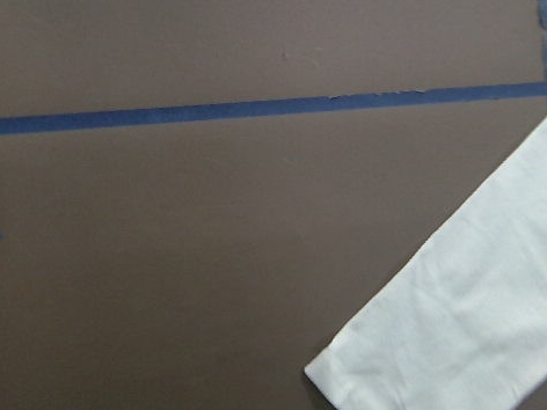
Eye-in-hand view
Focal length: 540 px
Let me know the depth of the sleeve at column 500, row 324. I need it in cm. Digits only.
33.1
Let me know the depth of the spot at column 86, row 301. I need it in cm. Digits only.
29.2
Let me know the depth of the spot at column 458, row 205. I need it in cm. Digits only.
33.0
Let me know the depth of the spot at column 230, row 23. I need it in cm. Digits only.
30.9
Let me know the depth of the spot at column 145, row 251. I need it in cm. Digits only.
29.8
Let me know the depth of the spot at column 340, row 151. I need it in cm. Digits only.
31.9
